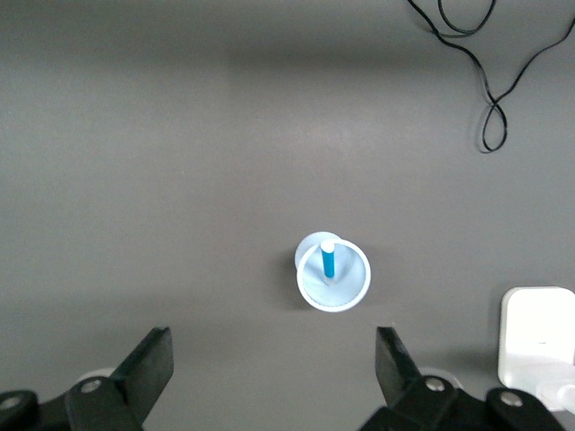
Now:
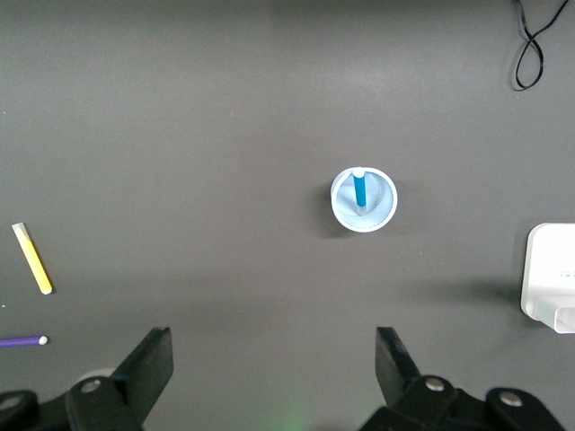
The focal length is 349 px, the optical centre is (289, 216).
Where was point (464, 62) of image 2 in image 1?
[431, 122]
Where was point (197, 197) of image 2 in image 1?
[140, 267]
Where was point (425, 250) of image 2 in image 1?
[398, 320]
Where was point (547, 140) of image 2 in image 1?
[515, 202]
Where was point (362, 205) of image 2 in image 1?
[330, 275]
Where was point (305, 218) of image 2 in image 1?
[266, 288]
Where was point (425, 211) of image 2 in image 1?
[397, 278]
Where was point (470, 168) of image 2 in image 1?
[441, 231]
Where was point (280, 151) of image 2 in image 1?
[238, 214]
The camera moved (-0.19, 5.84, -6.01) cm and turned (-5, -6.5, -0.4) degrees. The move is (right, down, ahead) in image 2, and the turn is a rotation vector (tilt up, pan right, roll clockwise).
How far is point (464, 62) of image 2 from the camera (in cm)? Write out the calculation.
Match in image 1: (431, 122)
Lens distortion: small
With the camera's turn undone = (431, 122) rotated by (5, 6.5, 0.4) degrees = (485, 83)
Shift in x = 485 - 464 = 21 px
Pixels from centre = 485 - 289 = 196 px
Depth = (focal length × move right - pixels from centre × move ahead) / shift = (349 × (-0.19) - 196 × (-6.01)) / 21 = (-66.31 - (-1177.96)) / 21 = 1111.65 / 21 = 52.9 cm
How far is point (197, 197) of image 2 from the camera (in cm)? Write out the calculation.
Match in image 1: (140, 267)
Lens distortion: small
With the camera's turn undone = (140, 267) rotated by (5, 6.5, 0.4) degrees = (186, 234)
Shift in y = 234 - 197 = 37 px
Pixels from centre = 234 - 216 = 18 px
Depth = (focal length × move down - pixels from centre × move ahead) / shift = (349 × 5.84 - 18 × (-6.01)) / 37 = (2038.16 - (-108.18)) / 37 = 2146.34 / 37 = 58.0 cm
